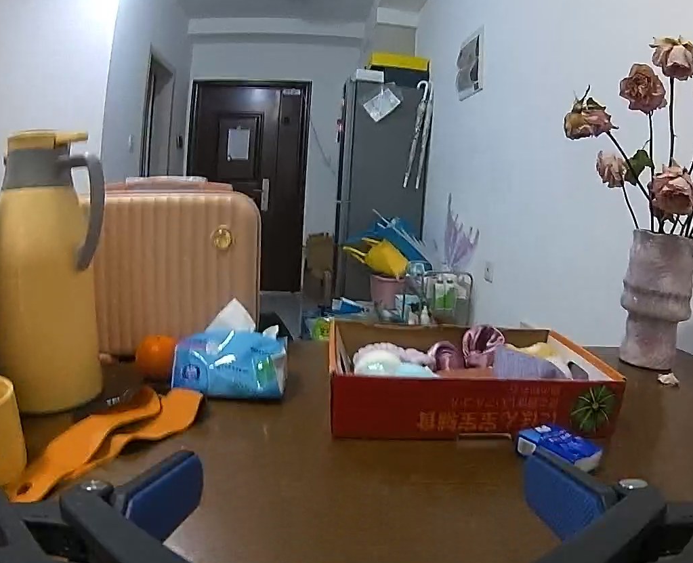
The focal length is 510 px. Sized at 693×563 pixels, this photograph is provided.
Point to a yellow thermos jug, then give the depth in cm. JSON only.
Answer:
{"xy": [43, 278], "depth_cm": 46.1}

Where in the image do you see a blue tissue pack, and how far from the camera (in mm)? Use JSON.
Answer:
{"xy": [232, 366], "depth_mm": 555}

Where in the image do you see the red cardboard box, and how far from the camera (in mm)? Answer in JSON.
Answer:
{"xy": [476, 414], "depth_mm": 481}

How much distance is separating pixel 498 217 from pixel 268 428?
1742 millimetres

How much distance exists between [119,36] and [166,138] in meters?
1.513

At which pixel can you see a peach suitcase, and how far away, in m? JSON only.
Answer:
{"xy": [178, 265], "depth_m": 0.646}

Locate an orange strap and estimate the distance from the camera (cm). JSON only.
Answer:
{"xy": [110, 441], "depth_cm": 42.0}

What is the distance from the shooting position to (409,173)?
320.1cm

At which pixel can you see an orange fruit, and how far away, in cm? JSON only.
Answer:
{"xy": [156, 353], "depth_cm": 58.9}

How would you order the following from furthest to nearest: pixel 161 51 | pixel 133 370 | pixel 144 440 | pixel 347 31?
pixel 347 31
pixel 161 51
pixel 133 370
pixel 144 440

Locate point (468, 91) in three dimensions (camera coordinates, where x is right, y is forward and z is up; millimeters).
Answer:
(601, 2383, 970)

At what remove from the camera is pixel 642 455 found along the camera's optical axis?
17.72 inches

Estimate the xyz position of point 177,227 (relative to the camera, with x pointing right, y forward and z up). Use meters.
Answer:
(-0.221, 0.640, 0.074)

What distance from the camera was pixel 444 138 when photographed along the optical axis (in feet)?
9.219

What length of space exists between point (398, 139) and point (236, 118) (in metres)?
2.142

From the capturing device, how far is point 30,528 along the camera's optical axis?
7.4 cm

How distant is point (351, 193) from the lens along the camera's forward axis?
319.4cm

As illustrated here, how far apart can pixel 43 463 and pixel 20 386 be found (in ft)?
0.445

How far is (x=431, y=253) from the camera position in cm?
298.3

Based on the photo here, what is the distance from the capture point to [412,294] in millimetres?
2498

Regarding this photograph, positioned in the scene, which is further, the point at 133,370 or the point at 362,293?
the point at 362,293

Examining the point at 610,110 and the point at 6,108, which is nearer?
the point at 610,110

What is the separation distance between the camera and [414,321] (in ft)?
7.847
